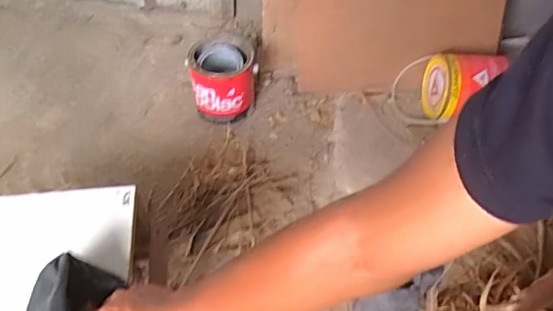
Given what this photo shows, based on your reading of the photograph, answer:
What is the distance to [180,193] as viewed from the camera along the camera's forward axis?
914 mm

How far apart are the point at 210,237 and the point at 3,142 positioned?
0.552 metres

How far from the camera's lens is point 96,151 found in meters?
0.995

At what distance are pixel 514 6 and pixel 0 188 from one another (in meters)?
1.301

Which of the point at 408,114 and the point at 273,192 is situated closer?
the point at 273,192

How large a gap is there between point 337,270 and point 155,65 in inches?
39.17

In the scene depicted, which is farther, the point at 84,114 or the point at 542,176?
the point at 84,114

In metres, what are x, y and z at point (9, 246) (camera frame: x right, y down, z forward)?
(-0.392, 0.135, 0.620)

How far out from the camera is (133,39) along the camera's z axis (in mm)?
1266

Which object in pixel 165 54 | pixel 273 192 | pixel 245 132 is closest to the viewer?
pixel 273 192

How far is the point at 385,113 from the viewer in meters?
1.075

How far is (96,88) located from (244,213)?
1.786ft

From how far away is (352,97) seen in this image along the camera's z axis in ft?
3.594

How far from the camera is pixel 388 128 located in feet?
3.435

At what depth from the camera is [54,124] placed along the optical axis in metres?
1.030

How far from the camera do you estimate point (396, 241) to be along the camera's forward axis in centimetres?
29.8

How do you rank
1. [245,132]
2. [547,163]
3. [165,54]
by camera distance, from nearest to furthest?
[547,163]
[245,132]
[165,54]

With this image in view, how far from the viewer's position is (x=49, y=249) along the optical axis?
24.41 inches

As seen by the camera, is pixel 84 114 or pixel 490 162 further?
pixel 84 114

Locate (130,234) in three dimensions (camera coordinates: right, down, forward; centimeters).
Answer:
(-22.1, 11.9, 65.2)

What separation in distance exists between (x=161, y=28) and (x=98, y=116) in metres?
0.379

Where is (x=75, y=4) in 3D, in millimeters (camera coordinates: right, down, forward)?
(-623, -468, 1292)

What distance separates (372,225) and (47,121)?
0.966 metres
